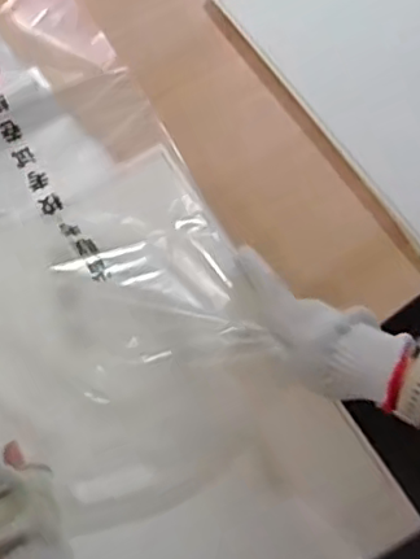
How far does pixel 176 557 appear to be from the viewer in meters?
0.549

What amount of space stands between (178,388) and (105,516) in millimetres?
108

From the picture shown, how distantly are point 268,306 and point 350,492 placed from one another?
147mm

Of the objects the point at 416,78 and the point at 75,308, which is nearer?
the point at 75,308

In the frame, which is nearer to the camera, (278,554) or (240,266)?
(278,554)

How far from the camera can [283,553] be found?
55.5 cm

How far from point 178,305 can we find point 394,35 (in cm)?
50.2

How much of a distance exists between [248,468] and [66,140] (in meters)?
0.336

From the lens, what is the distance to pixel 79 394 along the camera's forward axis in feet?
1.879

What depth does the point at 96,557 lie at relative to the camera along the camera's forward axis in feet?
1.741

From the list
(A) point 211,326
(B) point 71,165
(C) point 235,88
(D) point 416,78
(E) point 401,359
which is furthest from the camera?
(D) point 416,78

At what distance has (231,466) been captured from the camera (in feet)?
1.869

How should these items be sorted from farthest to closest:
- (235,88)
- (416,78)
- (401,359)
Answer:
(416,78)
(235,88)
(401,359)

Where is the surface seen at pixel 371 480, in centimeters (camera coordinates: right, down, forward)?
(11.6, 14.5, 55.6)

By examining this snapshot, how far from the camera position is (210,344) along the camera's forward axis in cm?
58.2

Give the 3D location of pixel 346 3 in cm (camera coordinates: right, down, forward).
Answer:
(16.8, -34.1, 90.9)

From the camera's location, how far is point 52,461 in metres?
0.543

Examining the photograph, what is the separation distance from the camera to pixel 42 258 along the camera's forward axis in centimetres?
63.0

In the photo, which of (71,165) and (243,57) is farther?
(243,57)

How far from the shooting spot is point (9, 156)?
0.665m

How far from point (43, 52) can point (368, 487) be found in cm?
48.9

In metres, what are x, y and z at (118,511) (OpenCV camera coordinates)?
(-0.068, 0.170, 0.547)

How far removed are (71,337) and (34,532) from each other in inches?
7.02
